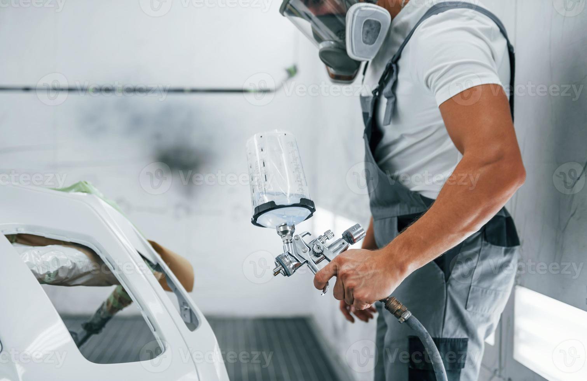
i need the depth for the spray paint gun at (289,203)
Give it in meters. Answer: 0.922m
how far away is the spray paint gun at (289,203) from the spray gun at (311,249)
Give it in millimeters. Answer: 98mm
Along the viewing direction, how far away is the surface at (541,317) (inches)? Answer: 44.1in
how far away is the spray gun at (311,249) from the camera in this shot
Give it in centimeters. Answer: 96.2cm
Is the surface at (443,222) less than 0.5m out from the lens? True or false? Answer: false
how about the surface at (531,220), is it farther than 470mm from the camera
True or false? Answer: true
